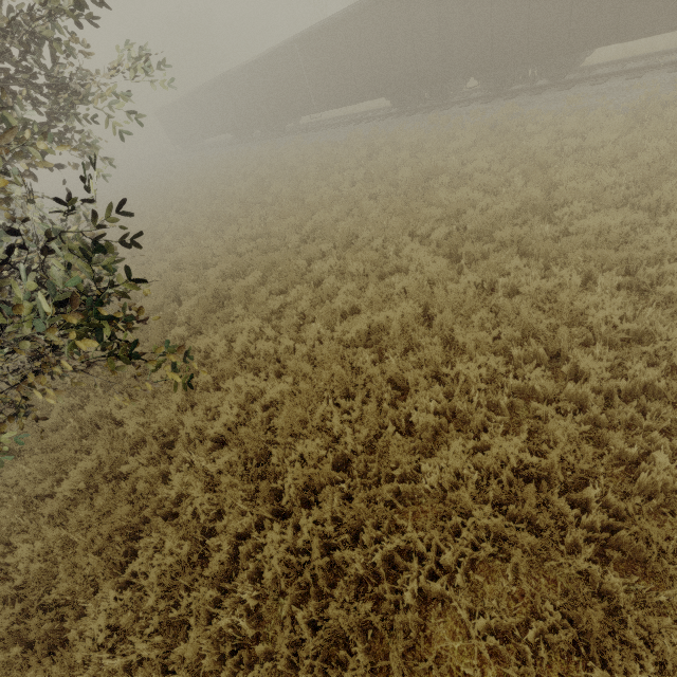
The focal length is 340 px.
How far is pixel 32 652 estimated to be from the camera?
4.17 m

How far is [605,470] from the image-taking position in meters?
3.99

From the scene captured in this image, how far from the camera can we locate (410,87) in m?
16.2

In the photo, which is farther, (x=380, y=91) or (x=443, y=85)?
(x=380, y=91)

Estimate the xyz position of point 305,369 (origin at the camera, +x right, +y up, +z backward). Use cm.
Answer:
(-62, -58, -626)

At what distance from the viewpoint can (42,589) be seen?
15.8 ft

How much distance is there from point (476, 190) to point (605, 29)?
7.68 meters

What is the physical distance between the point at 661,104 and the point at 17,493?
1879 cm

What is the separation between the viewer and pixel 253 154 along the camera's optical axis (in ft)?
81.4

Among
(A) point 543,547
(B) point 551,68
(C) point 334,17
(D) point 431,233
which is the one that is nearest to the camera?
(A) point 543,547

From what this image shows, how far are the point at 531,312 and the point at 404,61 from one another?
15.9m

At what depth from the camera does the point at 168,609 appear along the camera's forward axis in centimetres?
423

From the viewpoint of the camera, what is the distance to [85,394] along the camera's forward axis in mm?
7566

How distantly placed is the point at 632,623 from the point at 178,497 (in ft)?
18.7

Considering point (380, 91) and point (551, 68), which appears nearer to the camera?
point (551, 68)

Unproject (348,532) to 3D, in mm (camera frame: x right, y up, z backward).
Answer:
(130, -2513, -4383)

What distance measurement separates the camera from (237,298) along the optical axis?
907cm

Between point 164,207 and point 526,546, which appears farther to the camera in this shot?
point 164,207

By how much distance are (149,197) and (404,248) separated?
89.7ft

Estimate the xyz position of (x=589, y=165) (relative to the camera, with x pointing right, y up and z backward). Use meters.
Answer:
(6.28, 4.32, -8.46)

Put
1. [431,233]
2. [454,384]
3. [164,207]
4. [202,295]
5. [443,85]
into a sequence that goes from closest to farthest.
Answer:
[454,384] → [431,233] → [202,295] → [443,85] → [164,207]

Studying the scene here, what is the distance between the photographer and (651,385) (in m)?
4.34

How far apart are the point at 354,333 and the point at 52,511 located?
6.07m
